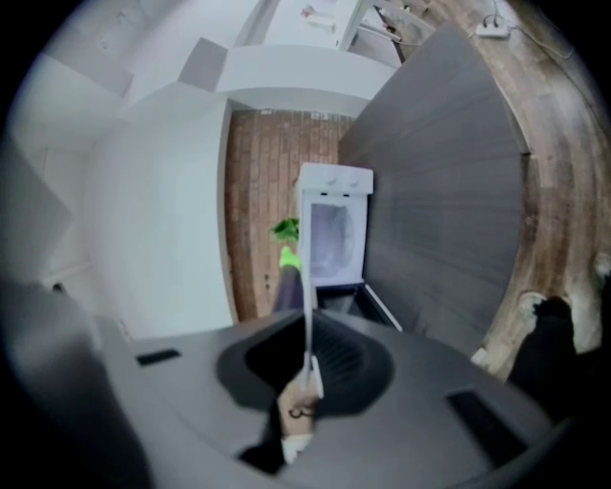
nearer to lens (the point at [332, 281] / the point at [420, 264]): the point at [420, 264]
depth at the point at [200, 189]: 60.4 centimeters
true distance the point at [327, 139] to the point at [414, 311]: 91.5 centimeters
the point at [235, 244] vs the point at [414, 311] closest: the point at [414, 311]
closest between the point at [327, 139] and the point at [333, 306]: the point at [333, 306]
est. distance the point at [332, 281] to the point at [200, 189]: 75.5 centimeters
